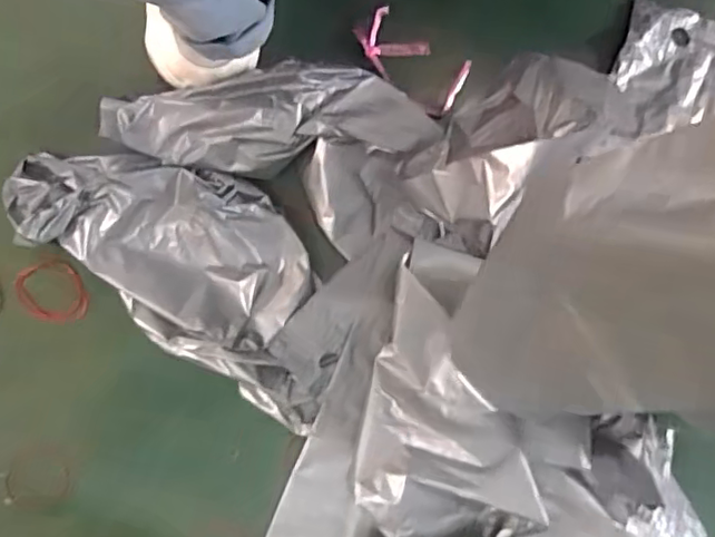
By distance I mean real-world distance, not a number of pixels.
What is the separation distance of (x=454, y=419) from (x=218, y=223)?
0.794 feet

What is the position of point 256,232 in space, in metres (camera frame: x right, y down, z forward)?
(-0.087, -0.031, 0.556)

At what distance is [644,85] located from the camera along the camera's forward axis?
63.4 centimetres

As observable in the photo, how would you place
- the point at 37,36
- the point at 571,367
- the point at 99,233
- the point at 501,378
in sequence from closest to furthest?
the point at 571,367
the point at 501,378
the point at 99,233
the point at 37,36

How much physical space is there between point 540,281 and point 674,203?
0.097 metres

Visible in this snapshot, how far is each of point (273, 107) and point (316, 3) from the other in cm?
15.8

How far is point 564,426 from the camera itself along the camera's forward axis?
0.525 meters

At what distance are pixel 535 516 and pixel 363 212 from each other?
0.874ft

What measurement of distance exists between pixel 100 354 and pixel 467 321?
0.309 metres

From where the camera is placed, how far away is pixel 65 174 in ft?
1.817

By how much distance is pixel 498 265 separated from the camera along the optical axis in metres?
0.429

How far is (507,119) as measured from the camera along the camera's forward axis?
23.33 inches

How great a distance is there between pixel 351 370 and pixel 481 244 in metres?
0.149

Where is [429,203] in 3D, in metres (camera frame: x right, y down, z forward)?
(0.056, -0.053, 0.544)

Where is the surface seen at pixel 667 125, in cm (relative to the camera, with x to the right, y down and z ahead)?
(27.5, -12.9, 62.2)

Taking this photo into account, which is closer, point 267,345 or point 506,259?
point 506,259

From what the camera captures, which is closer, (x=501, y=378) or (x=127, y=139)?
(x=501, y=378)

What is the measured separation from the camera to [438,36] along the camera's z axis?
2.113 ft

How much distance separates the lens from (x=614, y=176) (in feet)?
1.130

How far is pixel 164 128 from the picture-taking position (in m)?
0.535

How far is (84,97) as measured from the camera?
64.2cm

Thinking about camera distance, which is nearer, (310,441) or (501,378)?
(501,378)

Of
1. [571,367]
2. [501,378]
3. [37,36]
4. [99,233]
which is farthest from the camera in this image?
[37,36]
